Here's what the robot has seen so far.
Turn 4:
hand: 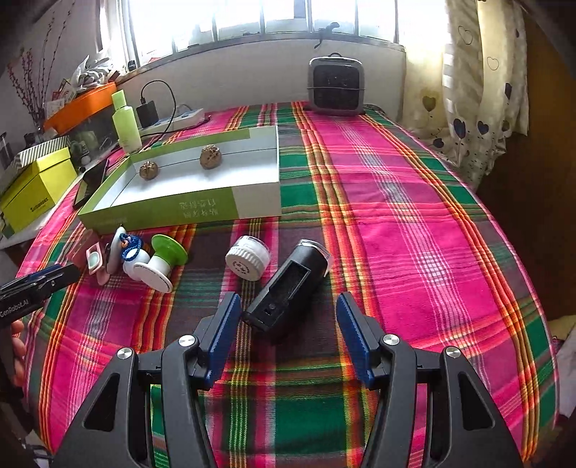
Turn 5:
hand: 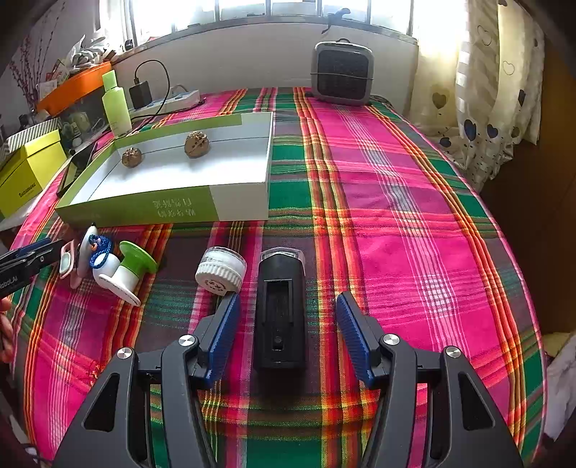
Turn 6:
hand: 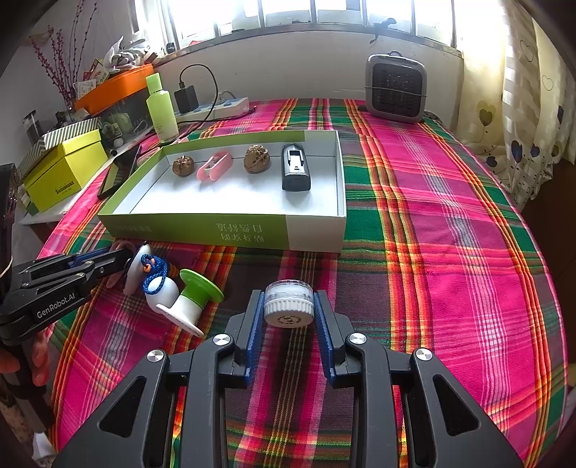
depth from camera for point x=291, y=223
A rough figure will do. 14cm
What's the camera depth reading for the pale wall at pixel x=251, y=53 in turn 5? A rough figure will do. 44cm
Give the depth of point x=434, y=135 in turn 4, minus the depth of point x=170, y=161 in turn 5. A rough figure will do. 29cm
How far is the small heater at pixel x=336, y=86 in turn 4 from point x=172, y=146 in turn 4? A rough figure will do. 33cm
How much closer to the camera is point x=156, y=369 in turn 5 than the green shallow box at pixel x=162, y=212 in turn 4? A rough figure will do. 12cm
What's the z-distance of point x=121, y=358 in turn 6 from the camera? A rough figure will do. 11cm
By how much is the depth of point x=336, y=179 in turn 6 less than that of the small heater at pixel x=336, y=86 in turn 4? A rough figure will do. 14cm
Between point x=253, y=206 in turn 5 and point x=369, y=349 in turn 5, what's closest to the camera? point x=369, y=349 in turn 5
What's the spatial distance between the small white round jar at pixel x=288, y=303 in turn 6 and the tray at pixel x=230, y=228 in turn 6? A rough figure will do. 7cm
